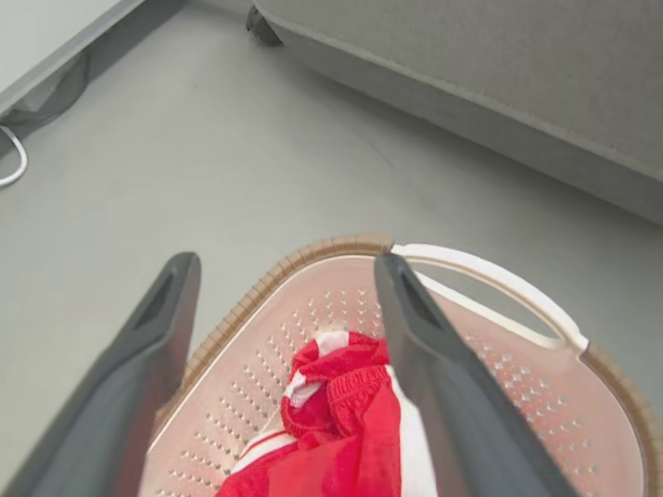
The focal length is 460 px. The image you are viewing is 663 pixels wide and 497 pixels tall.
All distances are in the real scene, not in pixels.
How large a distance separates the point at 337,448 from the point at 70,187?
45.2 centimetres

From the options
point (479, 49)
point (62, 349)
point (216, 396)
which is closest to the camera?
point (216, 396)

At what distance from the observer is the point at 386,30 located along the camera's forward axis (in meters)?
0.386

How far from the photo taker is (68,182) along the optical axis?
52.8cm

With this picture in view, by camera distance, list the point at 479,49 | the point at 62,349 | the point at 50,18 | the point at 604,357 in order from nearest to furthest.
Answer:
the point at 604,357 < the point at 479,49 < the point at 62,349 < the point at 50,18

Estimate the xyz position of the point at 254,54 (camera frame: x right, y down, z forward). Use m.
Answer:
(-0.107, -0.272, 0.619)

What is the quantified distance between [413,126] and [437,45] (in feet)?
0.566

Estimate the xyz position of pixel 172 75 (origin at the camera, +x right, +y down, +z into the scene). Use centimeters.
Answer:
(-22.0, -24.1, 60.9)

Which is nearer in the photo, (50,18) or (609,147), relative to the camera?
(609,147)

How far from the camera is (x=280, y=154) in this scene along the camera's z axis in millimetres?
530

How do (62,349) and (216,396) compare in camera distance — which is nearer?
(216,396)

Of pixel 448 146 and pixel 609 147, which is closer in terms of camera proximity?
pixel 609 147

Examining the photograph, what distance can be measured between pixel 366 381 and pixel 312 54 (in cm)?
35.5

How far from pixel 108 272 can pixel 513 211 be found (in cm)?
42.6

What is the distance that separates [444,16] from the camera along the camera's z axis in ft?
1.124

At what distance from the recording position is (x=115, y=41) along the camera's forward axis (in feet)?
2.149

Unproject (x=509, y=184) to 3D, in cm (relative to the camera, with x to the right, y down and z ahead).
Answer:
(18.8, -6.9, 48.9)

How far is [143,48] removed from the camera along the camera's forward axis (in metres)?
0.643

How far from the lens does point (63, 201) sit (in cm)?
51.4

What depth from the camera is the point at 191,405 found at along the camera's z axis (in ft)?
0.858

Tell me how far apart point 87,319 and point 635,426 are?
0.446m

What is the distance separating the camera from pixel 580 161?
14.73 inches

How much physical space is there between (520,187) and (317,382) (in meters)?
0.300
